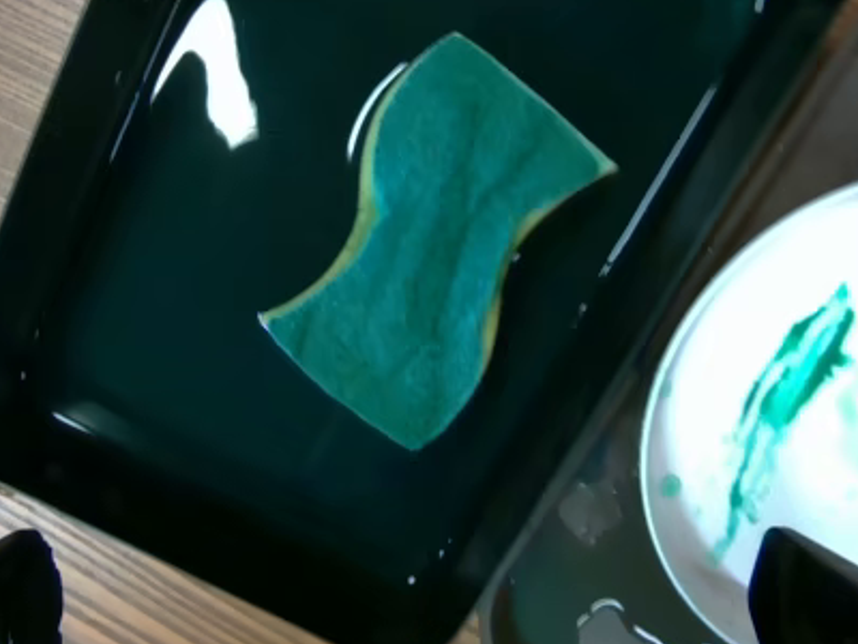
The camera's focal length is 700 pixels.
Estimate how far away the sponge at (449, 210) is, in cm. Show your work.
Actual size ≈ 11.1 cm
Edge pixels: (332, 396), (526, 88)
Size in pixels = sqrt((526 - 332)^2 + (396 - 88)^2) = 364 px
Depth = focal length * actual size / size in pixels = 700 * 11.1 / 364 = 21.3 cm
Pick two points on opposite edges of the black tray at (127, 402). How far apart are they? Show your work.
Actual size ≈ 19.7 cm
Edge pixels: (76, 36), (656, 319)
Size in pixels = sqrt((656 - 76)^2 + (319 - 36)^2) = 645 px
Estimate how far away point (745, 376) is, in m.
0.247
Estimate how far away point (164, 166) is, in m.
0.242
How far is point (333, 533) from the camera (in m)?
0.266
